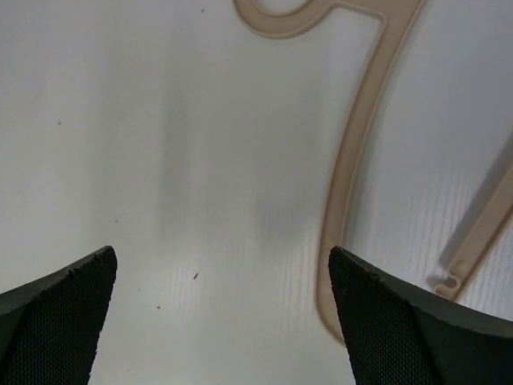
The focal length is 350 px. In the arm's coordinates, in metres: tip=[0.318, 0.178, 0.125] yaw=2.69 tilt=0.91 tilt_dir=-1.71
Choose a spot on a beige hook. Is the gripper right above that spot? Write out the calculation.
Beige hook: pixel (496, 216)
Going straight down, the gripper lands at: (279, 231)
Offset right in the picture ~ 0.131 m
Offset up in the picture ~ 0.014 m
Picture right, in the arm's axes = (cos(yaw), sin(yaw)) = (cos(2.69), sin(2.69)) = (-0.900, 0.436)
Picture up, in the arm's axes = (-sin(yaw), cos(yaw)) = (-0.436, -0.900)
Move = offset right * picture right + offset up * picture up = 0.131 * (-0.900, 0.436) + 0.014 * (-0.436, -0.900) = (-0.124, 0.045) m
New position = tip + move = (0.318, 0.178) + (-0.124, 0.045) = (0.194, 0.223) m
Length of the move = sqrt((-0.124)**2 + 0.045**2) = 0.132 m
Lined up (within 0.02 m)? 0.132 >= 0.02, so no
